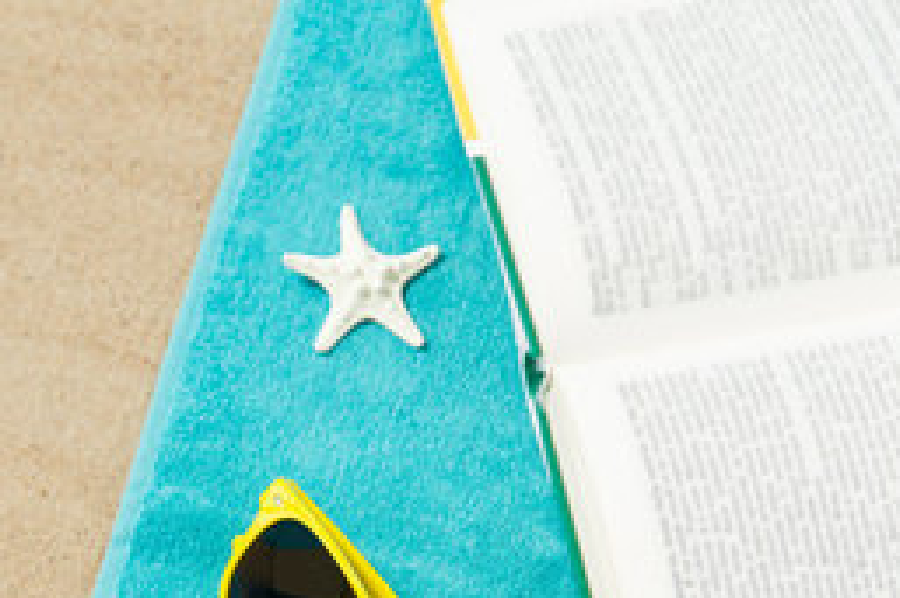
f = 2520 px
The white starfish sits 0.81m from the camera.
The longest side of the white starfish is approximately 0.05m.
